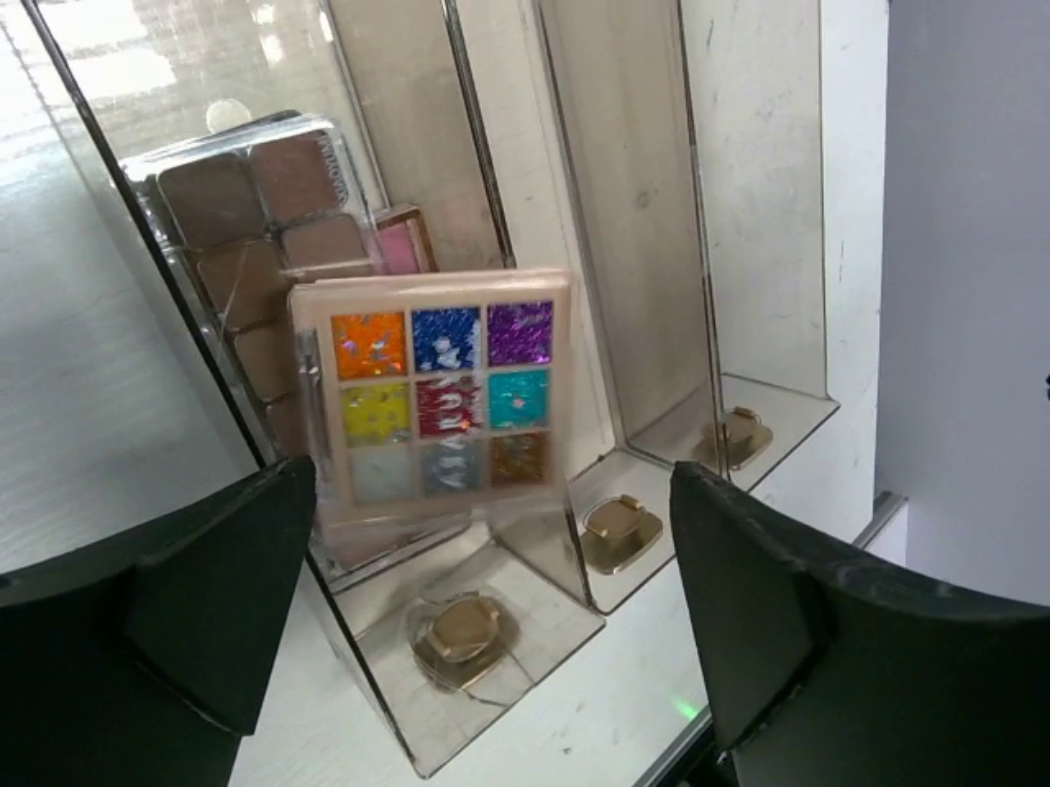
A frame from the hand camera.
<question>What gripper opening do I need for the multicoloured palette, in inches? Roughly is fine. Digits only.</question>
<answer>3</answer>
